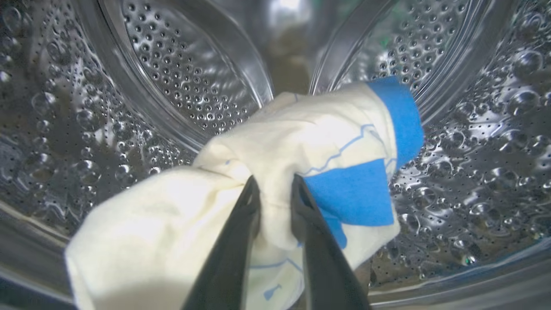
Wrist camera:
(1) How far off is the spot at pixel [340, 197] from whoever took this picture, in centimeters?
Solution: Roughly 9.5 cm from the viewpoint.
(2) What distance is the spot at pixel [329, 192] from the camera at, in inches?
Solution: Estimated at 3.7 in.
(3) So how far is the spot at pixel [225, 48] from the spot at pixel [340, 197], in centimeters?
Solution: That's roughly 26.5 cm.
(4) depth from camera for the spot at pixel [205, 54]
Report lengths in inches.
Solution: Around 11.2 in.
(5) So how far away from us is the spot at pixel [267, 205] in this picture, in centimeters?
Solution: Roughly 8.6 cm.
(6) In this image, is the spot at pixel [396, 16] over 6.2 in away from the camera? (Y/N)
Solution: Y
